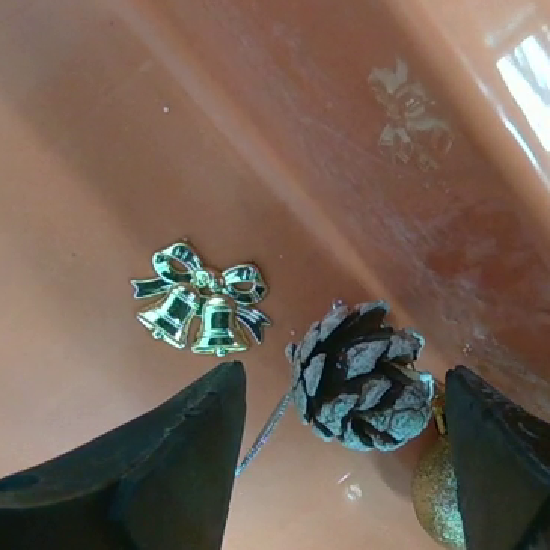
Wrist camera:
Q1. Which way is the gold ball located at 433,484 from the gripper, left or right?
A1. right

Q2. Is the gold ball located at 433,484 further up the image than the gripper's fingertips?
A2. no

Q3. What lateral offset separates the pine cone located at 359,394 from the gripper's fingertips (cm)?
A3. 0.4 right

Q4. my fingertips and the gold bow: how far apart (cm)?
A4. 4.3

